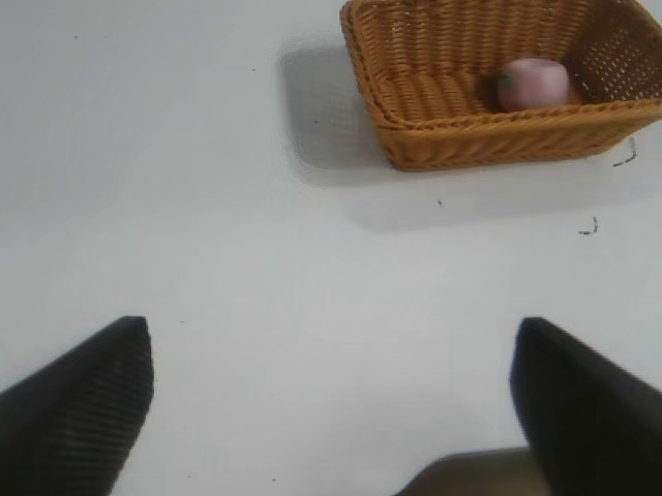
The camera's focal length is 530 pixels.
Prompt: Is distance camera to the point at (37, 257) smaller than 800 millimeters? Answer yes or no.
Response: yes

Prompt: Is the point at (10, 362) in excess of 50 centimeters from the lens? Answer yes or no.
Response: no

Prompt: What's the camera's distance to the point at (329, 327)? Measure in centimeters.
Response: 35.8

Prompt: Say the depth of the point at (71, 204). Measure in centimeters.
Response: 41.6

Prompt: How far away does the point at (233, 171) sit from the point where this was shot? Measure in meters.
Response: 0.438

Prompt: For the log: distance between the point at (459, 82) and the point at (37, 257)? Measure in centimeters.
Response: 38.4

